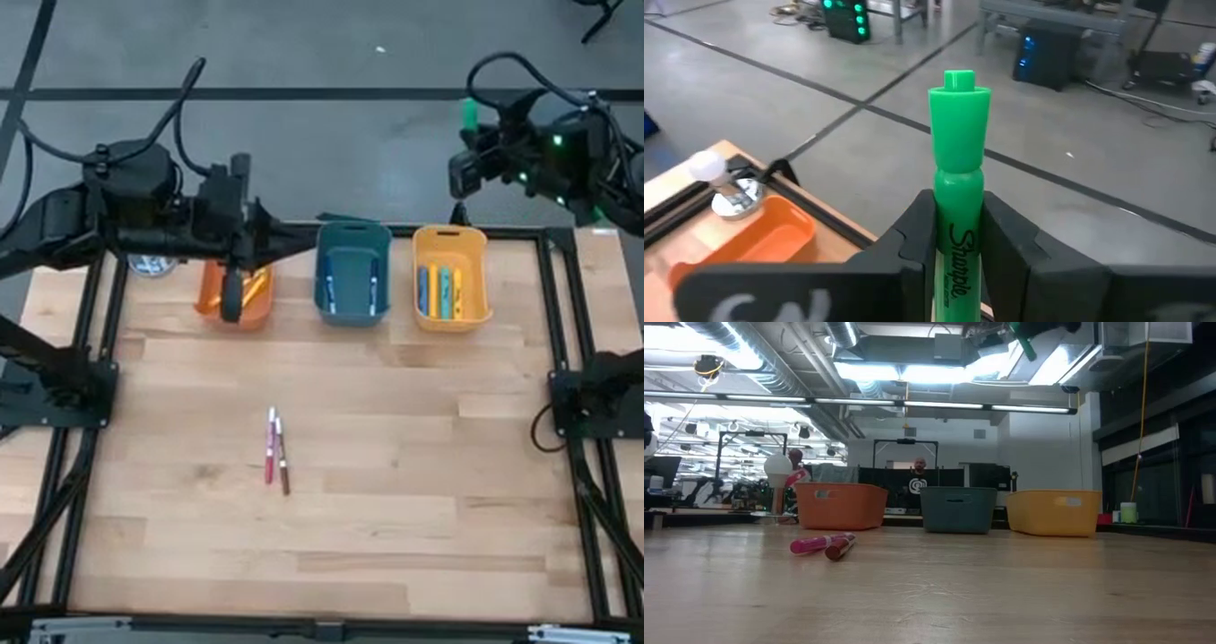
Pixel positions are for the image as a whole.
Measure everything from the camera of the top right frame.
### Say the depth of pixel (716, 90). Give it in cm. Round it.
From where the picture was taken, pixel (716, 90) is about 270 centimeters away.

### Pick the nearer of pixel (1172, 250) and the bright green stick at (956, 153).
Between pixel (1172, 250) and the bright green stick at (956, 153), the one that comes first in depth is the bright green stick at (956, 153).

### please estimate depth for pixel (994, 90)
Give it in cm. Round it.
The camera sees pixel (994, 90) at a depth of 264 centimeters.

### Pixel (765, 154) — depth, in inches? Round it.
In camera coordinates, pixel (765, 154) has a depth of 80 inches.

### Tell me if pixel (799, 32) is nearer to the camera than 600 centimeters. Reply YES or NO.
YES.

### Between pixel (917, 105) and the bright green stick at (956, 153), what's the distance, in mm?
Pixel (917, 105) and the bright green stick at (956, 153) sit about 2441 millimeters from each other.

